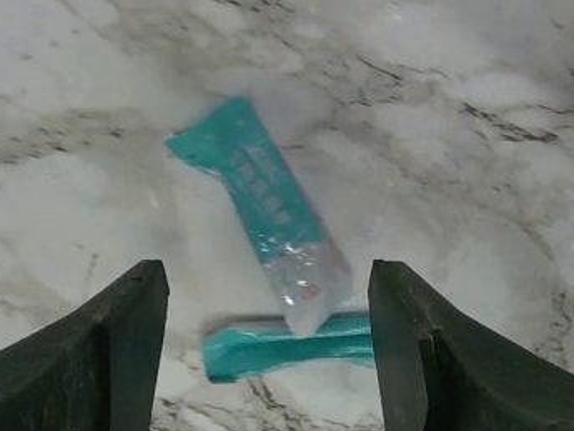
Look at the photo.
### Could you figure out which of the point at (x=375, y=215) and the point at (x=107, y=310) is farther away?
the point at (x=375, y=215)

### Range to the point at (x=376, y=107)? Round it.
approx. 17 centimetres

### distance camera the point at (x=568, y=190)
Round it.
approx. 19 centimetres

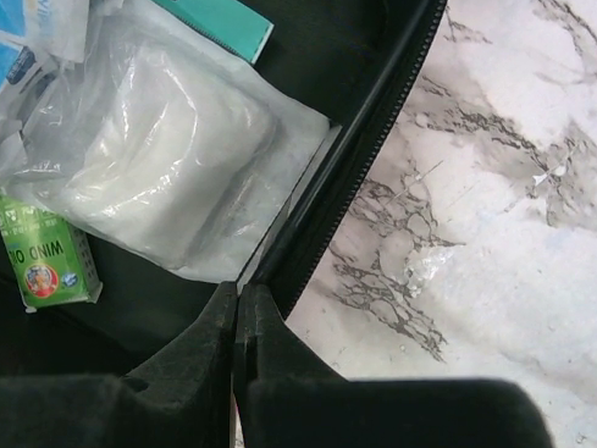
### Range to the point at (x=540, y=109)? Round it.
approx. 22 centimetres

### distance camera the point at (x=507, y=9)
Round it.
approx. 21 centimetres

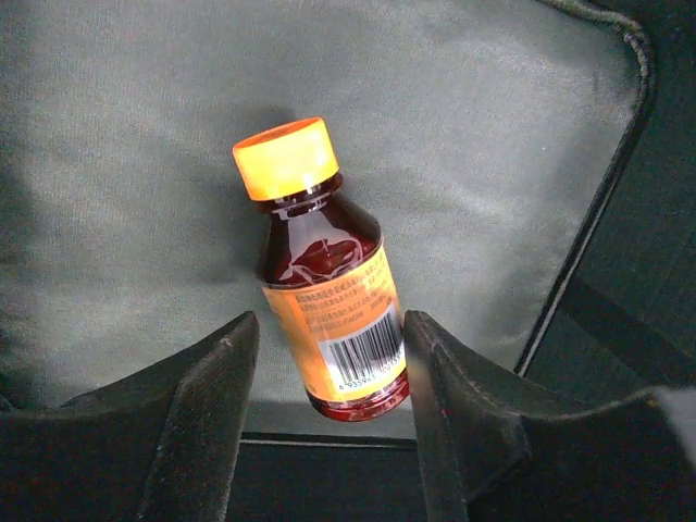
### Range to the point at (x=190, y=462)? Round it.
approx. 8 centimetres

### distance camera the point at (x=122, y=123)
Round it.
approx. 14 centimetres

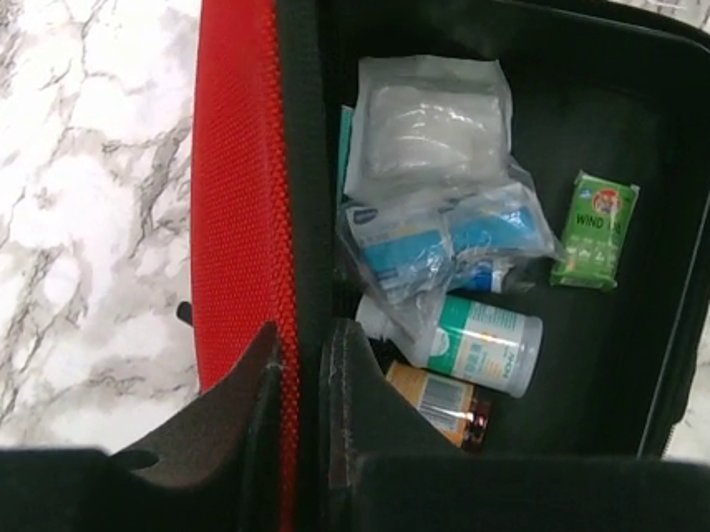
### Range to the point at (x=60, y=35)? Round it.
approx. 46 centimetres

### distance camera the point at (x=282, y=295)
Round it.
approx. 13 centimetres

